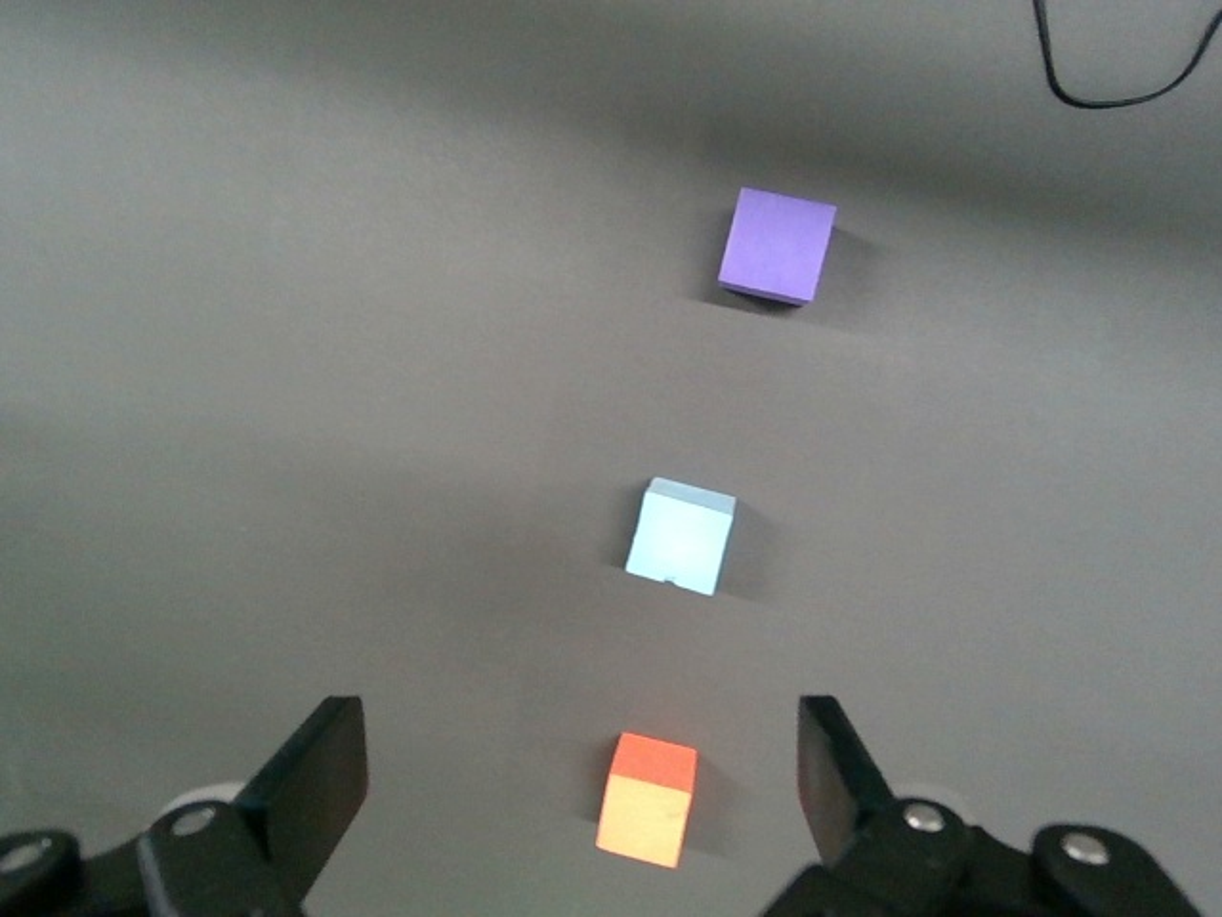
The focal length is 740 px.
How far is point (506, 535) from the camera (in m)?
0.583
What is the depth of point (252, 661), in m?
0.634
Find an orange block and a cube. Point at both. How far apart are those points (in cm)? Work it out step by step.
Orange block: at (652, 784), depth ≈ 53.6 cm
Cube: at (684, 520), depth ≈ 48.8 cm
Difference in the image plane ≈ 19.7 cm
Depth difference = 53.6 − 48.8 = 4.8 cm
Distance = √(difference in the image plane² + depth difference²) = √(19.7² + 4.8²) = 20.3 cm
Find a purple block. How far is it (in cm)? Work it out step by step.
Pixel: (778, 239)
Edge pixels: (765, 296), (788, 197)
Size in pixels = √((788 − 765)² + (296 − 197)²) = 102 px
Real size ≈ 6.3 cm
Depth = focal length × real size ÷ size in pixels = 740 × 6.3 ÷ 102 = 45.7 cm
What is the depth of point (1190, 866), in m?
0.538
